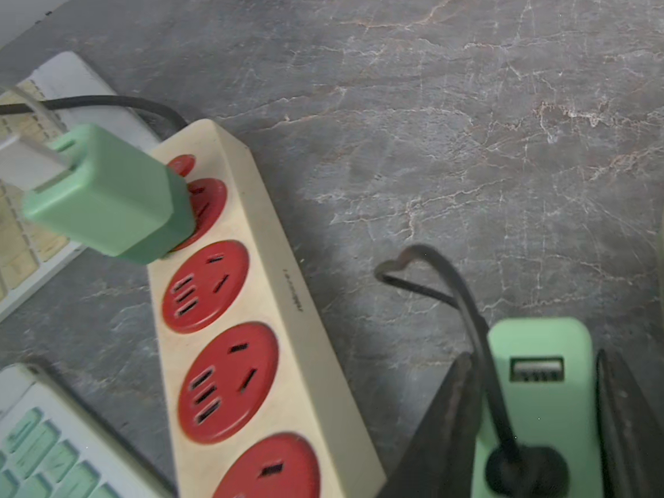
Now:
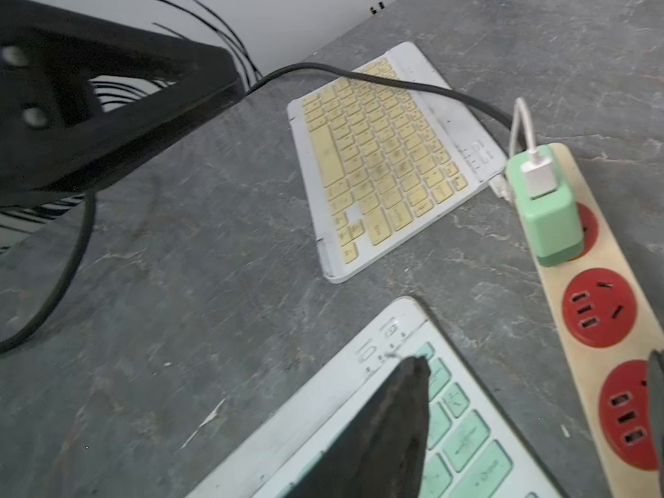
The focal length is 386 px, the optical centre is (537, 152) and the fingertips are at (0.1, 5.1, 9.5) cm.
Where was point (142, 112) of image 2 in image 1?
out of view
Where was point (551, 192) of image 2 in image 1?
[62, 179]
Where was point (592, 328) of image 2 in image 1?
[189, 312]
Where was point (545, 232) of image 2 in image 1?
[77, 226]
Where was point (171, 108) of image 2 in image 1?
out of view
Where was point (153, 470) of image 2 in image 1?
out of view
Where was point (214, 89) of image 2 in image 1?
out of view
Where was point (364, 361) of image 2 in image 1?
out of view
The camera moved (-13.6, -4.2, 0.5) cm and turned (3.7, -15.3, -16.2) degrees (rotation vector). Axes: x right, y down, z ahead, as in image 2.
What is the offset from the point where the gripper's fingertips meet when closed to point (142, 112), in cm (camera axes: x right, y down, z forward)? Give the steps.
Same point in image 1: out of view, so can't triangulate
Depth by eye ≈ 16.1 cm
Right of the camera ≈ -16.5 cm
Down from the camera ≈ -1.5 cm
Offset = (right, down, depth) - fingertips = (-16.5, -1.5, 16.1) - (0.1, 5.1, 9.5) = (-16.6, -6.6, 6.6) cm
Between the fingers? no
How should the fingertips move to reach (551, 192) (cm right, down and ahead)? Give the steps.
Same point in image 1: (62, 179)
Lens distortion: small
Corrected for the turn = (62, 179) rotated by (-3.7, 15.3, 16.2) degrees = (266, 104)
Parallax in x = 266 - 551 = -285 px
Pixels from centre = 266 - 537 = -271 px
Depth = (focal length * move right - pixels from centre * move ahead) / parallax = (386 * (-13.6) - (-271) * 0.5) / (-285) = (-5249.6 - (-135.5)) / (-285) = -5114.1 / (-285) = 17.9 cm
Right of the camera = (x - centre x) * depth / focal length = (551 - 537) * 17.9 / 386 = 0.6 cm
Down from the camera = (y - centre y) * depth / focal length = (192 - 152) * 17.9 / 386 = 1.9 cm
Offset = (right, down, depth) - fingertips = (0.6, 1.9, 17.9) - (0.1, 5.1, 9.5) = (0.5, -3.2, 8.4) cm
Between the fingers? no
